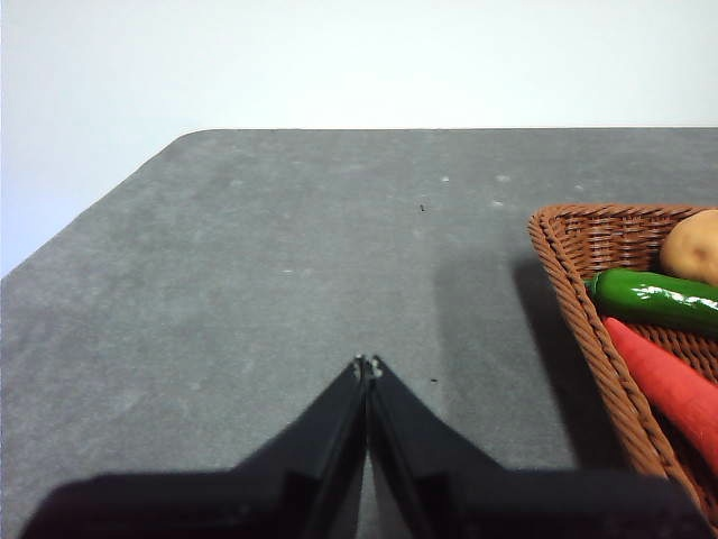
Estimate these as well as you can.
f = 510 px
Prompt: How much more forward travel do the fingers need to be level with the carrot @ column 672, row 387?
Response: 10.5 centimeters

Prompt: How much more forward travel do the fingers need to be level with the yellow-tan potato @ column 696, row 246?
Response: 20.2 centimeters

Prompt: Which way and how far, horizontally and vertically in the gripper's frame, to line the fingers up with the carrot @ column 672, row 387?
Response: right by 14.5 centimeters, down by 6.8 centimeters

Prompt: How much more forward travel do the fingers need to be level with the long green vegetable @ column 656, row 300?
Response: 18.3 centimeters

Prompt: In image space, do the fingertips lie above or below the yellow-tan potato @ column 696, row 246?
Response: below

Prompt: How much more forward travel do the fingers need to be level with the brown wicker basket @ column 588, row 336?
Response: 11.1 centimeters

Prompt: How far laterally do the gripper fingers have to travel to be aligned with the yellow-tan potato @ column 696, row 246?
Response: right by 20.5 centimeters

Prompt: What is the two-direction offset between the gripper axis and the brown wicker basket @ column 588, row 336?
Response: right by 10.4 centimeters, down by 4.3 centimeters

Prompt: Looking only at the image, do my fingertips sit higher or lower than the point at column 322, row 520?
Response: higher

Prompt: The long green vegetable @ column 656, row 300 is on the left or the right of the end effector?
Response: right

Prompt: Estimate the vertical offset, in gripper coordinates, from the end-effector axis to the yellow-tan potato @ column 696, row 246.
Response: down by 2.8 centimeters

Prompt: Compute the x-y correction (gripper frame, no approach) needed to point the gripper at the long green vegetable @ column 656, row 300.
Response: right by 17.6 centimeters, down by 5.7 centimeters

